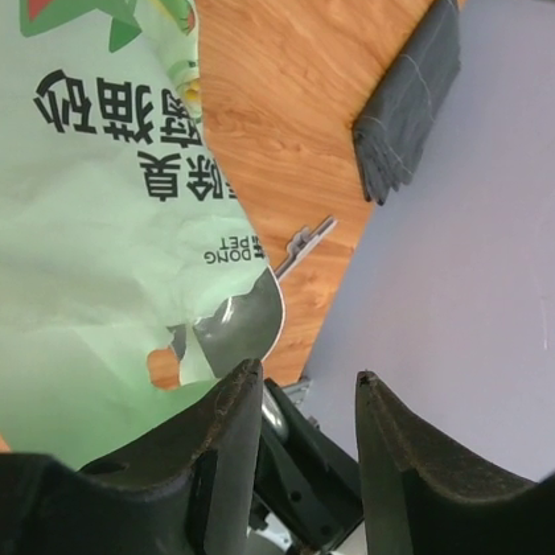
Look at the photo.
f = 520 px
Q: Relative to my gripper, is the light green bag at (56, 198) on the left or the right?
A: left
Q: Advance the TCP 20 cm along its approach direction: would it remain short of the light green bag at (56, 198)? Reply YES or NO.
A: NO
